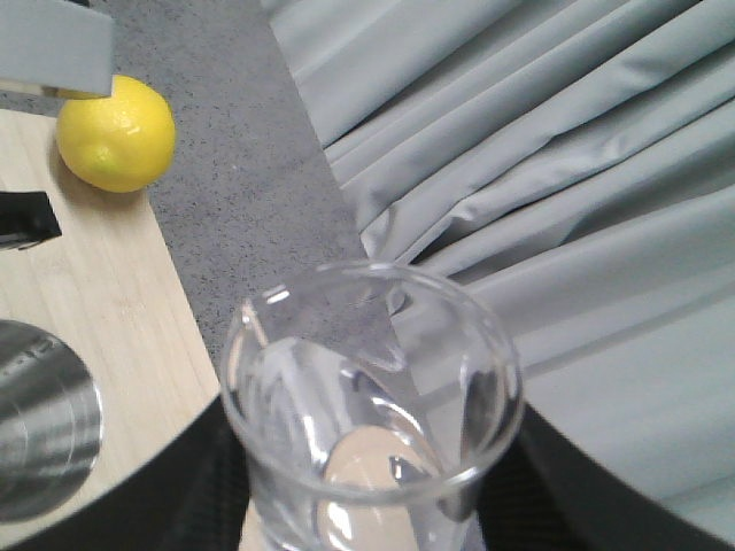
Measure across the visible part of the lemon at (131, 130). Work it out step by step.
Physical span ≈ 6.8 cm
Edges: (61, 158), (172, 115)
Span in pixels = sqrt((172 - 61)^2 + (158 - 115)^2) = 119 px
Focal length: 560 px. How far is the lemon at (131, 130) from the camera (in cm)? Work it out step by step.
Distance = focal length * physical span / span in pixels = 560 * 6.8 / 119 = 32.0 cm
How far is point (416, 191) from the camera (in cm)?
67.7
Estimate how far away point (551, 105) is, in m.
0.58
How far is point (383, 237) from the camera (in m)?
0.70
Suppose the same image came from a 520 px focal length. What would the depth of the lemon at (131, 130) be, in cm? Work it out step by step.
Distance = focal length * physical span / span in pixels = 520 * 6.8 / 119 = 29.7 cm
